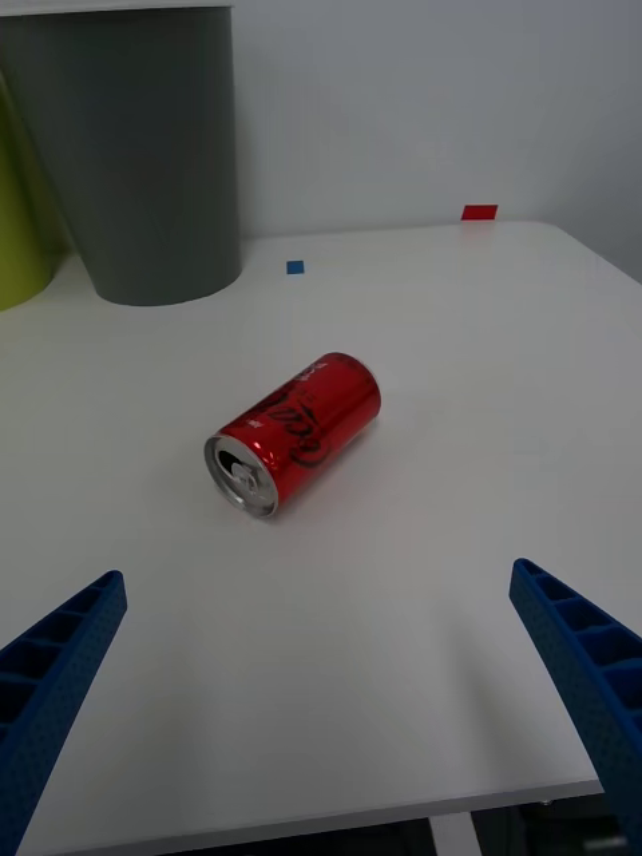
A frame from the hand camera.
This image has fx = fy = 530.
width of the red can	5.0 centimetres
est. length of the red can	11.0 centimetres
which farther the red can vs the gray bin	The gray bin
